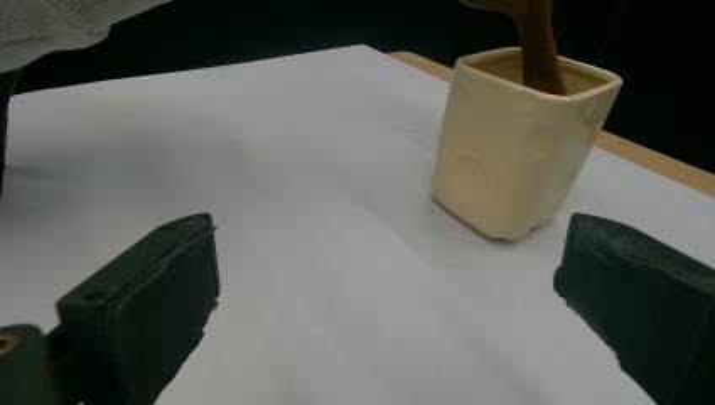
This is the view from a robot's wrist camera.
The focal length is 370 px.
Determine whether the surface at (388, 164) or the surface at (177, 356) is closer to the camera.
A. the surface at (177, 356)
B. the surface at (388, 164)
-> A.
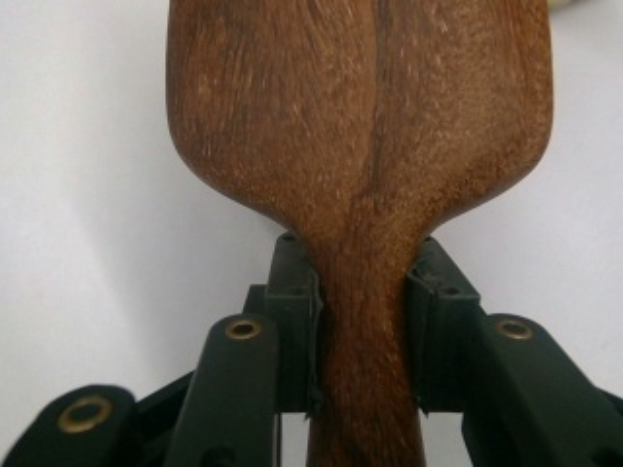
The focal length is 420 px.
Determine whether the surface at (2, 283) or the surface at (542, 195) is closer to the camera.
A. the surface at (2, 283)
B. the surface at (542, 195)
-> A.
